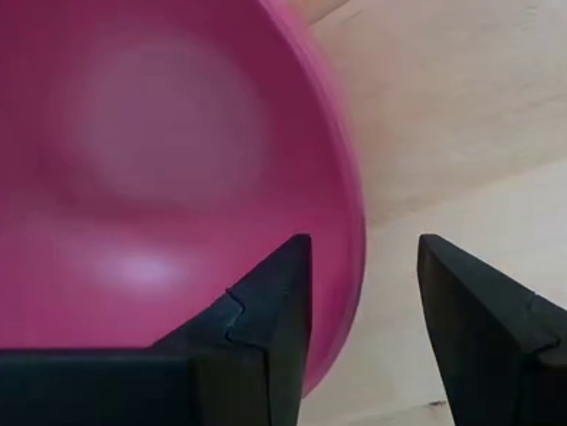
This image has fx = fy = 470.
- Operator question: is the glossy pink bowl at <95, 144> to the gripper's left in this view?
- Yes
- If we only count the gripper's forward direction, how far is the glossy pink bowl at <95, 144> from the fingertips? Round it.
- That'd be 3 inches.
